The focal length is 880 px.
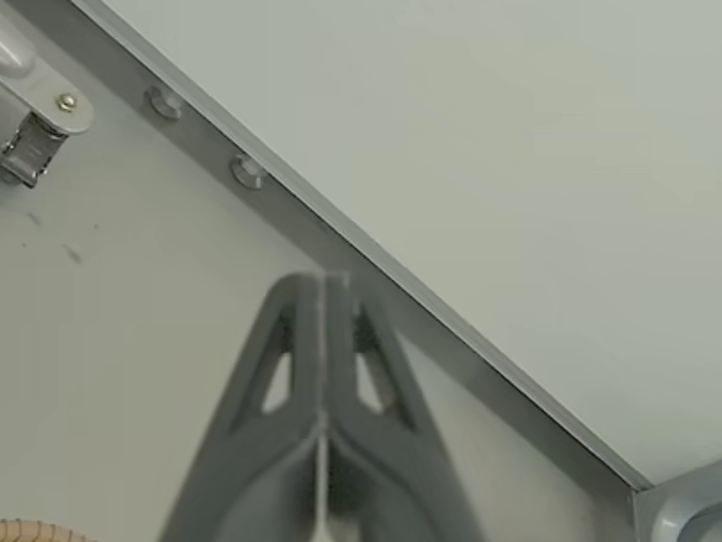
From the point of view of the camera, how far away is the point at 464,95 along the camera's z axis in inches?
27.44

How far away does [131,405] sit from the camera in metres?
0.624

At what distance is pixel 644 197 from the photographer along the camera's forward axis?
734mm

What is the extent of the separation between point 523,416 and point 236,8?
1.862ft

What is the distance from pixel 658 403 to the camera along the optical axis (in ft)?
2.907

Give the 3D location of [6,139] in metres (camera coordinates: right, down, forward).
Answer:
(-0.275, -0.102, 0.655)

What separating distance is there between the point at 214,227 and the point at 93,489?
0.283 metres

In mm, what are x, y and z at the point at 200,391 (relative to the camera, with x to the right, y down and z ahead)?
(-126, 95, 677)

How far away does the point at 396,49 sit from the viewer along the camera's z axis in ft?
2.226

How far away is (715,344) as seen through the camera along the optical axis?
82.8 centimetres

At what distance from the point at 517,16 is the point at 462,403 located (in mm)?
430

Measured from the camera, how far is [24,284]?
60.7cm

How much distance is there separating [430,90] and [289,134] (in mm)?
129

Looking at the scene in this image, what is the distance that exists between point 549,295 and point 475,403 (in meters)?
0.184

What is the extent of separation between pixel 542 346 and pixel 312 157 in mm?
296

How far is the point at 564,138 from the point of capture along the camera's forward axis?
710 millimetres

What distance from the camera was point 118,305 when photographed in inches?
25.90

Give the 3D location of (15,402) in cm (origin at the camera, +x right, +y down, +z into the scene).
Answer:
(-22.7, 8.7, 55.8)
